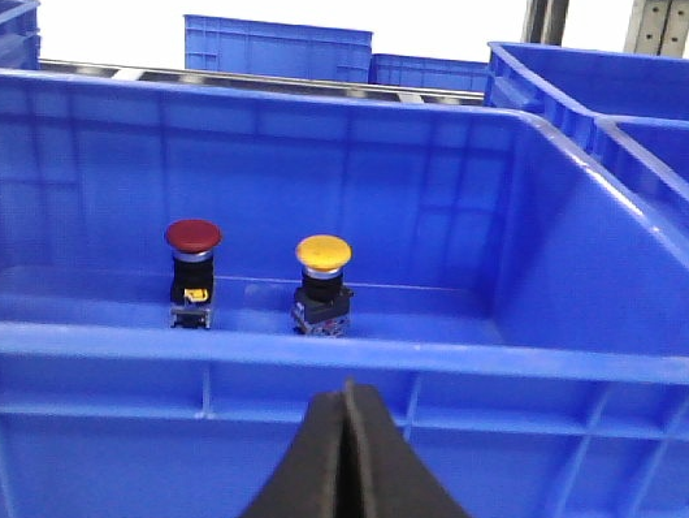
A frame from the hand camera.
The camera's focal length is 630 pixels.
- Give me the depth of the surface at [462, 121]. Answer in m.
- 0.473 m.
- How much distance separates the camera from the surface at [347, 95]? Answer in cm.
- 105.9 cm.
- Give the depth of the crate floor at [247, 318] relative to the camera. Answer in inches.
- 18.9 in.
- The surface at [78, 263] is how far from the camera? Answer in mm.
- 511 mm.
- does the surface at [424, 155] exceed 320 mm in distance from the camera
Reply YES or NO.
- YES.
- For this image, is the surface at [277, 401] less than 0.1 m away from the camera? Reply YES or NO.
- NO.
